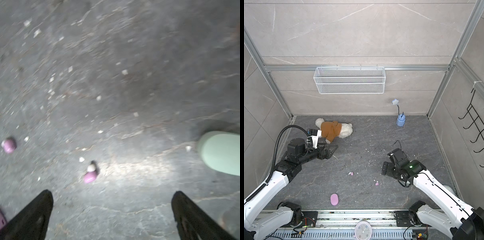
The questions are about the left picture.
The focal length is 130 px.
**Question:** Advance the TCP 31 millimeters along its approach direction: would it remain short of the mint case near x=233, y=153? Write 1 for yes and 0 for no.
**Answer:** 1

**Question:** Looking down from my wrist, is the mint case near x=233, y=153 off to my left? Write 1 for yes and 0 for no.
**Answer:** 0

